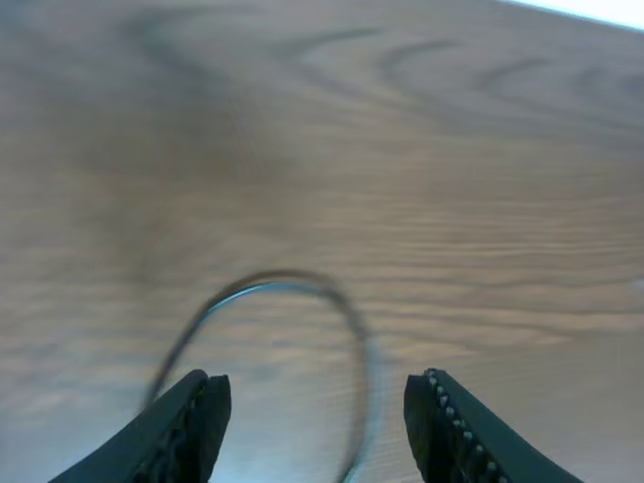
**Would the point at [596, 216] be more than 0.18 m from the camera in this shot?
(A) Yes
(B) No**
(A)

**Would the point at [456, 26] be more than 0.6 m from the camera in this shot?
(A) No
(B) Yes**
(A)

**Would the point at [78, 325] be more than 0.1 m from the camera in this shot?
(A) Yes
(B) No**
(A)

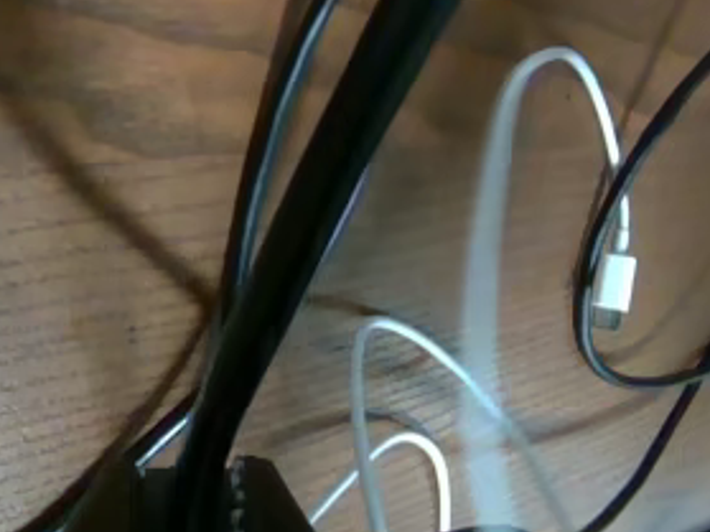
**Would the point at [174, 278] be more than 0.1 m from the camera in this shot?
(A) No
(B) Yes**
(B)

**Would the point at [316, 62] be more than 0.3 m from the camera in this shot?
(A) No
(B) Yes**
(A)

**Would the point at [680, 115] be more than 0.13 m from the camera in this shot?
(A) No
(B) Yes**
(B)

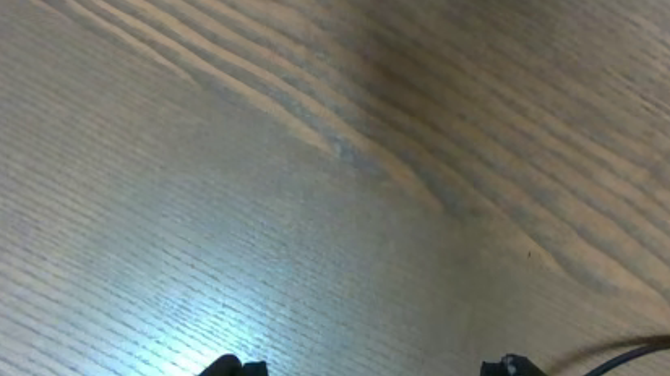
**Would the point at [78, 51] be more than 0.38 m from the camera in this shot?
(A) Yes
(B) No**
(B)

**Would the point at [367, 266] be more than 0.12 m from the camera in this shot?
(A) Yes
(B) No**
(A)

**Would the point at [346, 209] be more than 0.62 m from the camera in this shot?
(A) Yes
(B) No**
(B)

